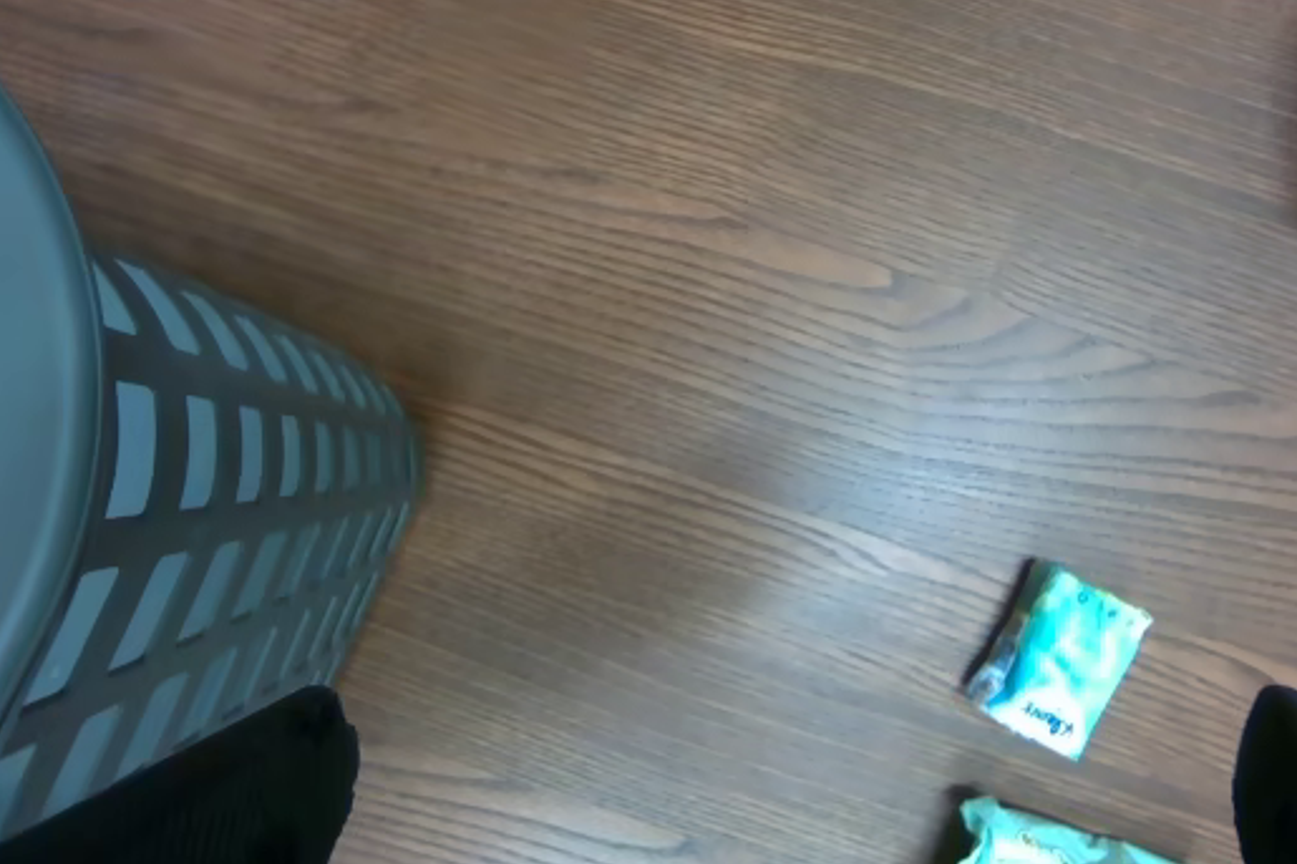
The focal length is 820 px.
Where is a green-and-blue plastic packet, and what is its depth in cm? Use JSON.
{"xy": [1036, 860], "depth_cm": 35.1}
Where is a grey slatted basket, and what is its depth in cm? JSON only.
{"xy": [180, 449], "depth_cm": 17.3}
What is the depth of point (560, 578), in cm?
38.3
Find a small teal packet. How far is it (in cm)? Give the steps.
Pixel: (1041, 686)
Edges: (1017, 732), (1097, 586)
Size in pixels = sqrt((1097 - 1017)^2 + (732 - 586)^2) = 166 px
Real size: about 7.3 cm
Depth = focal length * real size / size in pixels = 820 * 7.3 / 166 = 36.1 cm
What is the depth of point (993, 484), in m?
0.387
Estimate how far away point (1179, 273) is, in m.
0.391
